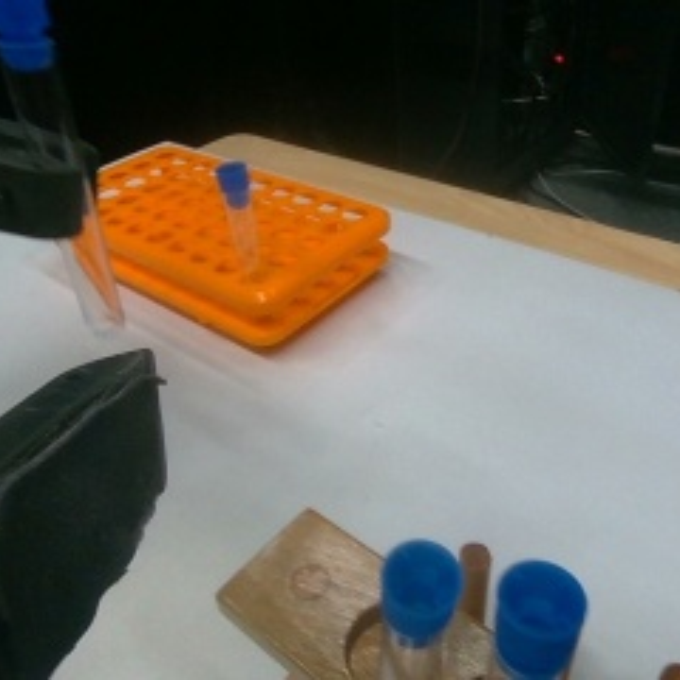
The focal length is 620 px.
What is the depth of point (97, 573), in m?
0.071
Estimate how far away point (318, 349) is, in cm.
37.0
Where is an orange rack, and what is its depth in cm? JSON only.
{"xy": [177, 262], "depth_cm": 37.0}
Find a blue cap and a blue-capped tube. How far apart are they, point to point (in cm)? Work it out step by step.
Blue cap: pixel (542, 599), depth ≈ 11.3 cm
Blue-capped tube: pixel (83, 256), depth ≈ 19.5 cm
Gap across the image ≈ 14.7 cm
Depth gap = 19.5 - 11.3 = 8.2 cm
Total distance = √(gap across the image² + depth gap²) = √(14.7² + 8.2²) = 16.8 cm
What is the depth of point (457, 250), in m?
0.453
